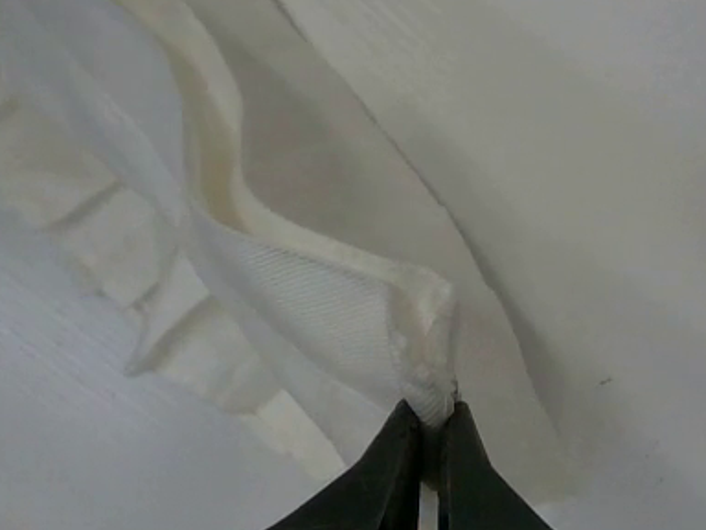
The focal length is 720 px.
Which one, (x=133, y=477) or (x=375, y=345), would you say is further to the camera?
(x=133, y=477)

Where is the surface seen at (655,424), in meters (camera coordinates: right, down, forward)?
(0.167, 0.088, 0.376)

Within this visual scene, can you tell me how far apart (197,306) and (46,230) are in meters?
0.09

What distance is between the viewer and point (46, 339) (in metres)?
0.39

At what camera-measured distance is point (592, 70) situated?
0.36 meters

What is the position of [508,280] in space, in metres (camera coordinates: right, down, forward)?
(0.082, 0.008, 0.374)

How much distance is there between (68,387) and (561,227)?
0.883 feet

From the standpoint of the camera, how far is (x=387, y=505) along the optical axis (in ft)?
0.29

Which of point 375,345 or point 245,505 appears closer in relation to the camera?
point 375,345

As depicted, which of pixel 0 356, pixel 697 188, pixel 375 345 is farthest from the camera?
pixel 0 356

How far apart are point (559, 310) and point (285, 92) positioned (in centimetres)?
17.6

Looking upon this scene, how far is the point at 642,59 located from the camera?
35.9cm

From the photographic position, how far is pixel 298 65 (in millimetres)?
364

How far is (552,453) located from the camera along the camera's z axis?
379mm

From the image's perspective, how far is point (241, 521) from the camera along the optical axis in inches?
15.60

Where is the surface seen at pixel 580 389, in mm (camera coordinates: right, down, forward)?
(123, 67, 377)

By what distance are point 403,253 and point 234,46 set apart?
4.87 inches

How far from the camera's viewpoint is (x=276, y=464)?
0.39m

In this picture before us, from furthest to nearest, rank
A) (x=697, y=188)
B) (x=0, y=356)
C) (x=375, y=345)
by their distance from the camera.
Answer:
(x=0, y=356)
(x=697, y=188)
(x=375, y=345)

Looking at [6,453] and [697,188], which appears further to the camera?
[6,453]

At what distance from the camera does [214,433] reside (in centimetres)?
39.1

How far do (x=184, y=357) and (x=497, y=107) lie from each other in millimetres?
202

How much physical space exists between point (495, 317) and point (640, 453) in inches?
4.54
